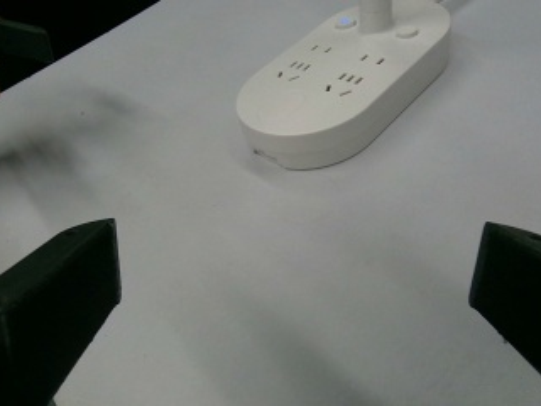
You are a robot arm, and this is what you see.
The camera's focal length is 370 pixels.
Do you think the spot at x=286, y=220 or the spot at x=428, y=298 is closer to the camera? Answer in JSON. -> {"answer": "spot at x=428, y=298"}
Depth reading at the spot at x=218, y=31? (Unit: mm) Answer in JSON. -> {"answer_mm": 418}
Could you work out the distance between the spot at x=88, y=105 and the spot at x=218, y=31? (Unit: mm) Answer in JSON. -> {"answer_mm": 167}
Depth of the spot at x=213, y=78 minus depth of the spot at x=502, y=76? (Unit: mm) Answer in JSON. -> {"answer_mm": 100}
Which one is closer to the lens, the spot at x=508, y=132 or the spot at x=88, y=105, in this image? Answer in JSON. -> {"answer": "spot at x=508, y=132"}
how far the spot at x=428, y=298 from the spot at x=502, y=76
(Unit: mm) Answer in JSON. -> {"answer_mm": 173}
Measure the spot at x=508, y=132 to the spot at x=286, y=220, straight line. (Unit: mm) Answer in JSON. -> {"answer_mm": 138}
